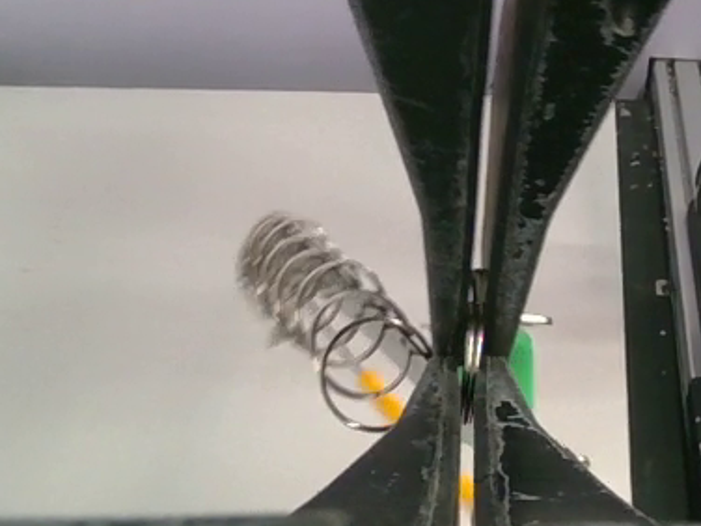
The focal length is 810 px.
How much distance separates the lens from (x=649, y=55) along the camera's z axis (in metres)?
0.73

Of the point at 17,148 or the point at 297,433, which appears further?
the point at 17,148

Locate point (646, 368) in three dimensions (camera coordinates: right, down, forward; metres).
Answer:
(0.190, 0.068, 0.495)

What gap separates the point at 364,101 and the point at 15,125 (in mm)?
320

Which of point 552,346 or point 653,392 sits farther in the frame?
point 552,346

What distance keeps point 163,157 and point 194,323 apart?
0.20m

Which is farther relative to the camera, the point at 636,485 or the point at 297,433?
the point at 297,433

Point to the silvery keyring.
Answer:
(314, 303)

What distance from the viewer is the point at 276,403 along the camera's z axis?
0.52 metres

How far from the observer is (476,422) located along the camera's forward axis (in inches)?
4.36

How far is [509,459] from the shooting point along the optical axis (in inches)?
3.66

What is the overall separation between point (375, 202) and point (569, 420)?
0.25 m

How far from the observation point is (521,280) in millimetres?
133

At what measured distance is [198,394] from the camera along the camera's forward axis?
533 mm

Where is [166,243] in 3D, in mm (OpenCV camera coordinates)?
(-137, -15, 645)

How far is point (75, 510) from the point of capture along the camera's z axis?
19.12 inches

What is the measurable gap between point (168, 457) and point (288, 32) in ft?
1.49

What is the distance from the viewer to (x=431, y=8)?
101 mm
